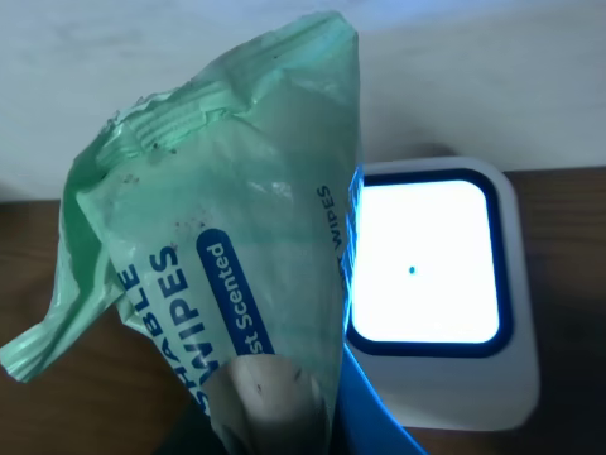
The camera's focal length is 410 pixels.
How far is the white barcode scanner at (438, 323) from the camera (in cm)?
18.4
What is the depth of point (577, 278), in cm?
23.9
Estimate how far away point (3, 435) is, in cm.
27.8
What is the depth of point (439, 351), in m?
0.172
